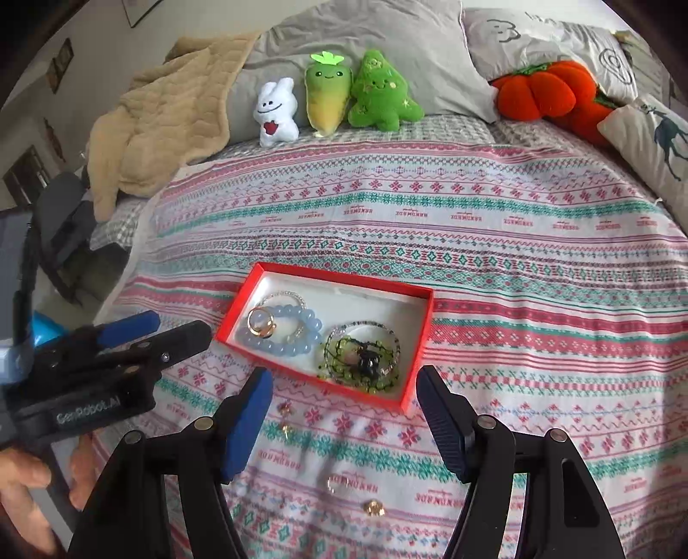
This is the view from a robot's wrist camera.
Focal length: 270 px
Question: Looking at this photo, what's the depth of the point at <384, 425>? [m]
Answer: 0.204

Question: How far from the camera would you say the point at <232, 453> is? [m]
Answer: 0.068

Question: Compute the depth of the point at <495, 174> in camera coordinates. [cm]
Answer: 30.6

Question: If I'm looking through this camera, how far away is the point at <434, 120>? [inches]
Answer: 20.0

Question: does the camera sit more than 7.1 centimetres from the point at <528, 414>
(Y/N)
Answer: Y.

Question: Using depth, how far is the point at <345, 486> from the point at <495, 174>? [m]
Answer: 0.420

